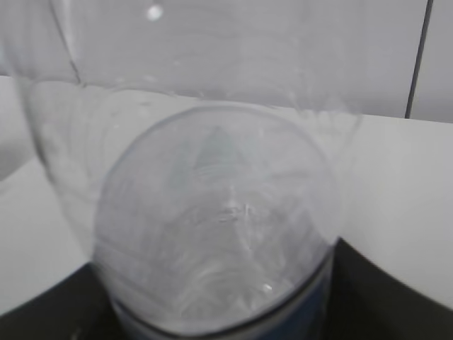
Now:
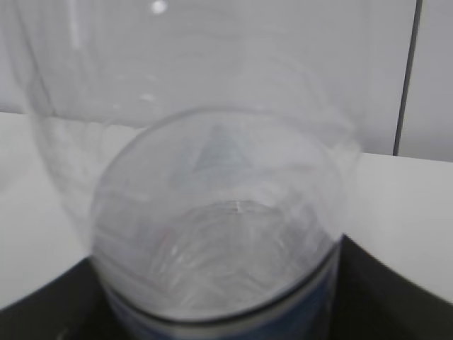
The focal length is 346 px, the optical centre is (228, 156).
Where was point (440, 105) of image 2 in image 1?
[450, 72]
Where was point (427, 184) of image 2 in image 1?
[434, 145]
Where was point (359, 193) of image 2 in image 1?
[370, 153]
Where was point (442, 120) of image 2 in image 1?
[451, 87]
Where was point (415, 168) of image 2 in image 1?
[424, 132]
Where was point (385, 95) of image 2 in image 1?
[399, 63]
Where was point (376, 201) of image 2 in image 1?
[386, 160]
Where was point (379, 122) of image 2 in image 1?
[392, 89]
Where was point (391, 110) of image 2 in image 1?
[404, 77]
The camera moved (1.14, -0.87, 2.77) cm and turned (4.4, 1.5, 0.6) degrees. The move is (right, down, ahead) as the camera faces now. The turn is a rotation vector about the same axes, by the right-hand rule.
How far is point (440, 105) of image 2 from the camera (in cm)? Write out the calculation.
In image 1: (450, 72)
Lens distortion: small
With the camera's turn undone = (450, 72) rotated by (-4.4, -1.5, -0.6) degrees = (433, 99)
Disparity in x = 433 - 440 = -7 px, too small to triangulate
Depth by eye: about 26.7 cm
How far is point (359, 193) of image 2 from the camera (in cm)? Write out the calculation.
In image 1: (370, 153)
Lens distortion: small
With the camera's turn undone = (370, 153) rotated by (-4.4, -1.5, -0.6) degrees = (360, 178)
Disparity in y = 178 - 193 = -15 px
Pixels from centre = 178 - 156 = 22 px
Depth = (focal length * move down - pixels from centre * move ahead) / disparity = (346 * (-0.87) - 22 * 2.77) / (-15) = (-301.02 - 60.94) / (-15) = -361.96 / (-15) = 24.1 cm
